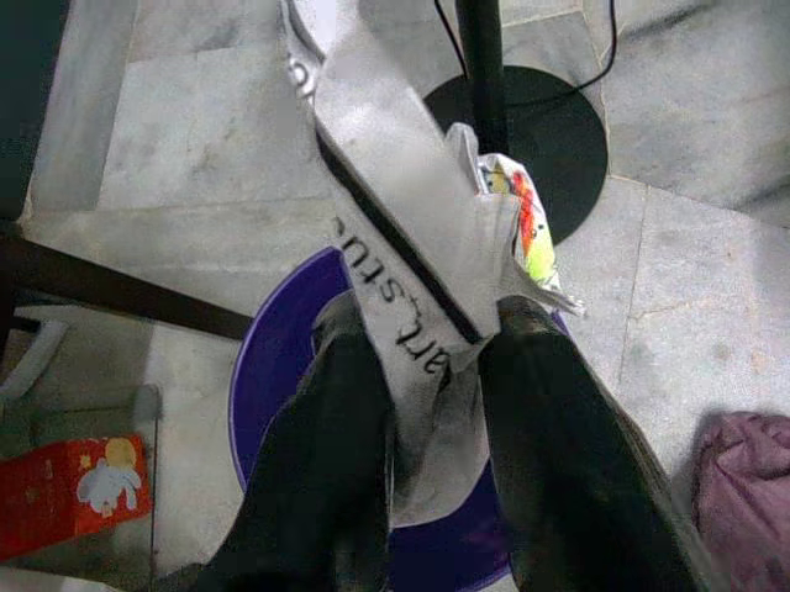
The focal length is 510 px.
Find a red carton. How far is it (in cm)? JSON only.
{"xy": [74, 484], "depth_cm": 59.9}
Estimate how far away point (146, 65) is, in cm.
88.3
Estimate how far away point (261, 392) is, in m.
0.421
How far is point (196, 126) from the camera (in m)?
0.834
